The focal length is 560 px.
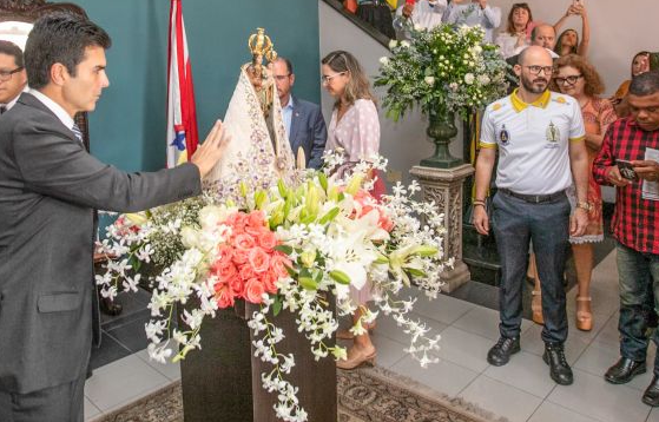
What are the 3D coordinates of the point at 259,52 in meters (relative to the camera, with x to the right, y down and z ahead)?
(-0.27, -0.63, 2.24)

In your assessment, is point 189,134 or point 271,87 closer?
point 271,87

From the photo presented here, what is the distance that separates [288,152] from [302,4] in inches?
159

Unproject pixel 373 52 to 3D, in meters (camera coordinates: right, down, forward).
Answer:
(0.44, -1.57, 5.52)

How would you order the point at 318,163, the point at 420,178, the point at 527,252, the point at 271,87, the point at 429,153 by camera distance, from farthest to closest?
1. the point at 429,153
2. the point at 420,178
3. the point at 318,163
4. the point at 527,252
5. the point at 271,87

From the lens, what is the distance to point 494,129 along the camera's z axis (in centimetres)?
294

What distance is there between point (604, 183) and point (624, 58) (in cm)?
414

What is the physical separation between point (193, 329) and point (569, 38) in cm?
555

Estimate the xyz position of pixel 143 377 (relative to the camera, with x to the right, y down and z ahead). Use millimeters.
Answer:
(-1009, 909, 3183)

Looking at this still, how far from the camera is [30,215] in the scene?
5.16ft

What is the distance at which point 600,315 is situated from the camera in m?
3.70

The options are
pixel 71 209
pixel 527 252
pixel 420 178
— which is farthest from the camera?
pixel 420 178

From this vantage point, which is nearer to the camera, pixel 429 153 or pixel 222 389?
pixel 222 389

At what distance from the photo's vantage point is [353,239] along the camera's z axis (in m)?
1.39

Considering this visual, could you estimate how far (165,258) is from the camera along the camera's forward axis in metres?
1.59

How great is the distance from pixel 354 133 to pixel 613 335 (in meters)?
2.04

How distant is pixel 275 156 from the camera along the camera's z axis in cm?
183

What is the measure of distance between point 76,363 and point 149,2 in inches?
134

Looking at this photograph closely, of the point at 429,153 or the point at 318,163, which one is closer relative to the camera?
the point at 318,163

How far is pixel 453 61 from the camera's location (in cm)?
385

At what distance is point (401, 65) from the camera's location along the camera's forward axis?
4055 millimetres

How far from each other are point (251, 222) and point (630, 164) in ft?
6.37

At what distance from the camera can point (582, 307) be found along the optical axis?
357 centimetres
